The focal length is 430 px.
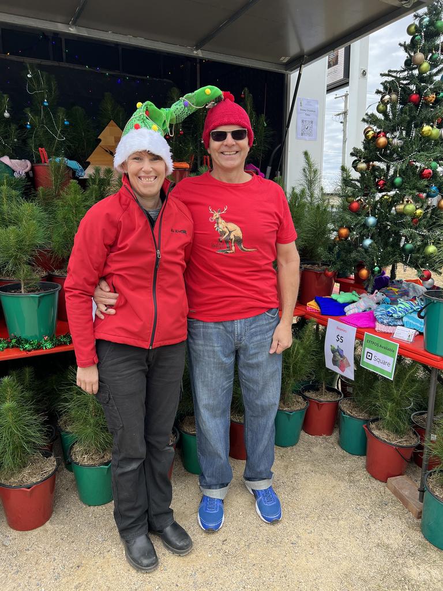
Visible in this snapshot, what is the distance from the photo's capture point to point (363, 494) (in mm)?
2248

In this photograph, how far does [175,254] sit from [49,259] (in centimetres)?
102

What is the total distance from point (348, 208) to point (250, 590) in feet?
6.76

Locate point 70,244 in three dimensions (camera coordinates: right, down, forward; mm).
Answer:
(-769, -259, 2172)

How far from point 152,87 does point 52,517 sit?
3322 mm

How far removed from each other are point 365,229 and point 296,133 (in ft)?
5.00

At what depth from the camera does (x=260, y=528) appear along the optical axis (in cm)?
199

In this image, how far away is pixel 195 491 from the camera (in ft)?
7.38

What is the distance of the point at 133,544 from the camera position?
1759mm

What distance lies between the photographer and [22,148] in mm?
2893

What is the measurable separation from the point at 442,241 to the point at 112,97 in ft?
9.04

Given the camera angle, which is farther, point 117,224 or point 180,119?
point 180,119

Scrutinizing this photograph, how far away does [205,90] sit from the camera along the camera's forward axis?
1684mm

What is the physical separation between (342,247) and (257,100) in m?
1.60

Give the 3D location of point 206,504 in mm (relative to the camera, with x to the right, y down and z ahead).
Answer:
(-72, 983, 2016)

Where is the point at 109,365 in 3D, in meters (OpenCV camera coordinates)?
(-0.40, 0.25, 1.52)

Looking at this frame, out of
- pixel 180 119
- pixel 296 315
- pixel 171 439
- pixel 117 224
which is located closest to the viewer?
pixel 117 224

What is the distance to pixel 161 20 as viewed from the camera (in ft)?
8.28

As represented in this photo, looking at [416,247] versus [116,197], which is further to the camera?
[416,247]

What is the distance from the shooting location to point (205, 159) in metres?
2.94

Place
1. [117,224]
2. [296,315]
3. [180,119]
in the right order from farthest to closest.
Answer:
[296,315]
[180,119]
[117,224]

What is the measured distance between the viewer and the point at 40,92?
2.86 m

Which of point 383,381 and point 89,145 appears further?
point 89,145
